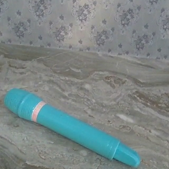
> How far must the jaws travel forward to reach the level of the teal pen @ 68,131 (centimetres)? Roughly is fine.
about 19 centimetres
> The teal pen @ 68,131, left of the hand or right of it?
left
